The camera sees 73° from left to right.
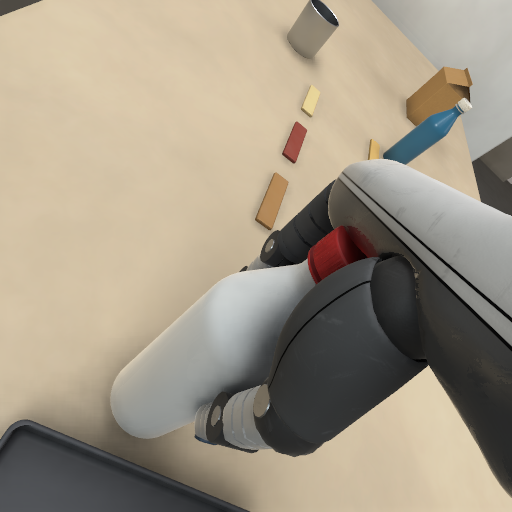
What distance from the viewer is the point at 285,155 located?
0.62m

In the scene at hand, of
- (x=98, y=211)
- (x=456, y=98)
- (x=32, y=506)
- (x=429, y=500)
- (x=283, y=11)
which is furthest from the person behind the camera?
(x=456, y=98)

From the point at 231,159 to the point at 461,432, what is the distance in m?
0.57

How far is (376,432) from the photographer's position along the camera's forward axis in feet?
1.49

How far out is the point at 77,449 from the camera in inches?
10.44

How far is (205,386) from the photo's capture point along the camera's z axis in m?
0.18

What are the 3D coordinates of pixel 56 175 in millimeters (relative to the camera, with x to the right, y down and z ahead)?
(-214, -86, 368)

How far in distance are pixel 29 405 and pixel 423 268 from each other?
309 millimetres

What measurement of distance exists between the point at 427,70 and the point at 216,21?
1275 mm

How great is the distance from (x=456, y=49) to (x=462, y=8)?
0.17 m

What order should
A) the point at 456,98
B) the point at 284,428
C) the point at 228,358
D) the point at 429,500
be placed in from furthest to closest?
the point at 456,98 > the point at 429,500 > the point at 228,358 > the point at 284,428

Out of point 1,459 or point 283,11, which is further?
point 283,11

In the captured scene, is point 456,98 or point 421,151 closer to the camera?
point 421,151

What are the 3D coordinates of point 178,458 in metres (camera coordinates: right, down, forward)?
(-0.071, 0.184, 0.313)

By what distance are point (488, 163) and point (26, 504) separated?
5.90m

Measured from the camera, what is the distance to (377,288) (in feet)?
0.33

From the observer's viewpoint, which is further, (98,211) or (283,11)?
(283,11)

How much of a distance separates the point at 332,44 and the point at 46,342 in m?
1.09

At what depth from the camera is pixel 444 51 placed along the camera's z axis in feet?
5.67

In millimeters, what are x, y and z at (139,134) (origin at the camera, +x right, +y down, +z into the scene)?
(-155, -162, 457)

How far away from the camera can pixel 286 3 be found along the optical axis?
965 mm

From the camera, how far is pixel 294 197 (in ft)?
1.92

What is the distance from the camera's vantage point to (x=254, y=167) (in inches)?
22.07
